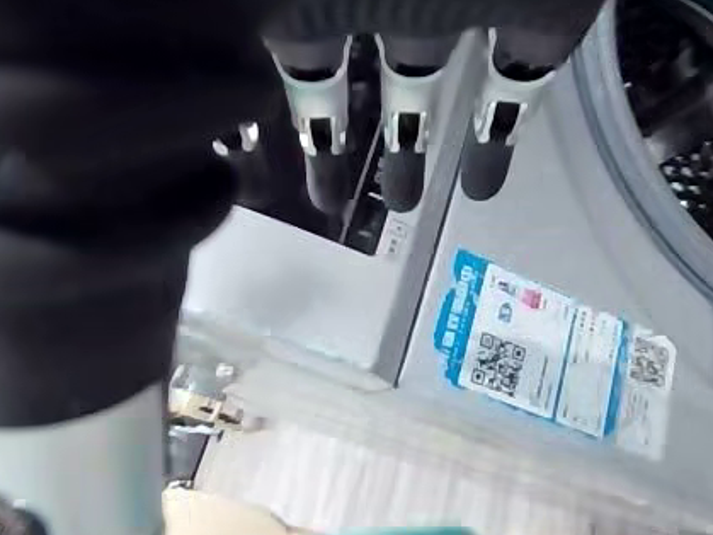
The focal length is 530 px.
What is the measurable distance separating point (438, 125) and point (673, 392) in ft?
0.649

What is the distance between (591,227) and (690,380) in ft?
0.341

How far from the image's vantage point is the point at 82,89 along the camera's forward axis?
50mm

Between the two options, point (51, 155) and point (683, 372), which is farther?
point (683, 372)

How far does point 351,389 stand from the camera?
25.2cm

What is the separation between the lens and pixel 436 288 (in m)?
0.267

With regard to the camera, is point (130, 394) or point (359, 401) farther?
point (359, 401)

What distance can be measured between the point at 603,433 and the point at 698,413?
2.65 inches

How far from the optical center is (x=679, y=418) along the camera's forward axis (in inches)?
10.98

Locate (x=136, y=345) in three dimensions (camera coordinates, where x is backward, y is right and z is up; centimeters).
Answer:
(-6.4, -2.6, -0.9)

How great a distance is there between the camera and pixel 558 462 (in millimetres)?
255

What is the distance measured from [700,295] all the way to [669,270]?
0.025 metres

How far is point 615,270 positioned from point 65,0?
0.305m

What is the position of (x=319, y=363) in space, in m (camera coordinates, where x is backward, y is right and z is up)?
(-0.246, -0.017, -0.045)

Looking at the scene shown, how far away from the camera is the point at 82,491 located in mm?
67

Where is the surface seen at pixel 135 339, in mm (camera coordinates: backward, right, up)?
(-64, -26, -9)

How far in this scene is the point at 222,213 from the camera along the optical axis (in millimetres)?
69

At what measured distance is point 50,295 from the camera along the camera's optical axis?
5.5 cm

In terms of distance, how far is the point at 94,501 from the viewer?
0.068 metres

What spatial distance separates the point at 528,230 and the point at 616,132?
3.55 inches
